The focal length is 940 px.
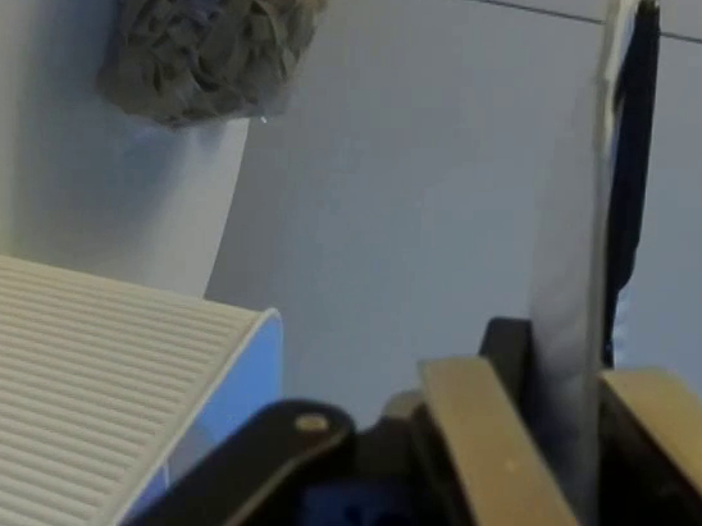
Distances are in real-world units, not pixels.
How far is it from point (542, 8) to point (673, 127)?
0.742 ft

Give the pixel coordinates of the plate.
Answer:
(570, 292)

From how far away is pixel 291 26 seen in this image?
554 millimetres

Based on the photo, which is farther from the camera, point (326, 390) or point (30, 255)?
point (326, 390)

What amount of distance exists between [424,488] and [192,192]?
603mm

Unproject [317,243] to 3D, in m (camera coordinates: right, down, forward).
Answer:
(-0.049, -0.028, 1.351)

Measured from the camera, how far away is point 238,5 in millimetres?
513

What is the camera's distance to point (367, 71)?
1.268 metres

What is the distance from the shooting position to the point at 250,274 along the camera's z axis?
1388 mm

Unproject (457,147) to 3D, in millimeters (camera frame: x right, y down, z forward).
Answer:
(144, -156, 1265)

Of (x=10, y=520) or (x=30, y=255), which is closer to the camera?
(x=10, y=520)

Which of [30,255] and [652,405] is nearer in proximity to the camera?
[652,405]

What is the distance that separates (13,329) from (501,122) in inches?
36.19

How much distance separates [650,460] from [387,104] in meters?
1.181

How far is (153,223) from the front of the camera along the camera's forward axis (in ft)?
2.133

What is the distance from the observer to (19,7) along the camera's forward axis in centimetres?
44.7

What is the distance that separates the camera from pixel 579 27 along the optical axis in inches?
46.91

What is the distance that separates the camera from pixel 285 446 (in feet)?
0.381
